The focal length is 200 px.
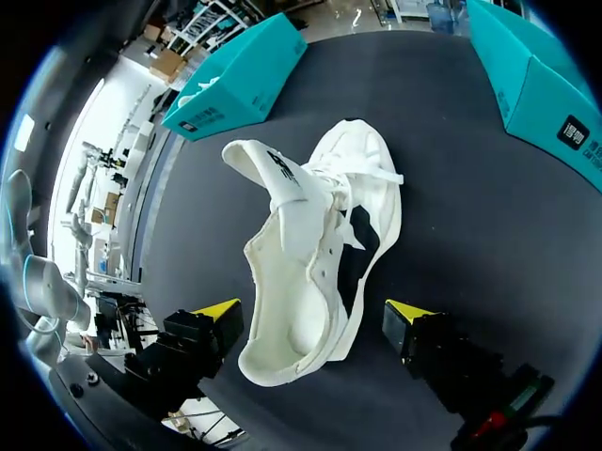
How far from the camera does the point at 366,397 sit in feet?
0.579

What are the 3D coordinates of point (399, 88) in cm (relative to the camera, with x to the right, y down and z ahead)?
(13.4, -22.4, 22.9)

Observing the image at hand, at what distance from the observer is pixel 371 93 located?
9.87 inches

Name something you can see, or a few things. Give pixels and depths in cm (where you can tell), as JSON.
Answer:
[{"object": "tongue", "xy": [273, 174], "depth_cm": 8.3}, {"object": "white shoe", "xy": [320, 243]}]

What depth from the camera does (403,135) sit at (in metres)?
0.218

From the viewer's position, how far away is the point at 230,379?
0.278 metres

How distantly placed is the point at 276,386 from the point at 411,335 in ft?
0.894

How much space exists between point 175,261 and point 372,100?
56.7 cm

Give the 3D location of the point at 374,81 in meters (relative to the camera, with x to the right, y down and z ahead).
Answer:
(0.103, -0.254, 0.252)

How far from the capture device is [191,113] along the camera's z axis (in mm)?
336

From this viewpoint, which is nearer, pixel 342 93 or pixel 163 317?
pixel 342 93

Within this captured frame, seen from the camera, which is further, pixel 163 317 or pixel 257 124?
pixel 163 317

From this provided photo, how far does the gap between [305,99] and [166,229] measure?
53.1 cm

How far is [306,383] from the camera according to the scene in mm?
215

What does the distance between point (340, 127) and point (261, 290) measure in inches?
7.32

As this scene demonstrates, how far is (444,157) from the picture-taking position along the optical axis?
0.190 m

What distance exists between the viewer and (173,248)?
442 mm

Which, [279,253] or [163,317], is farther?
[163,317]
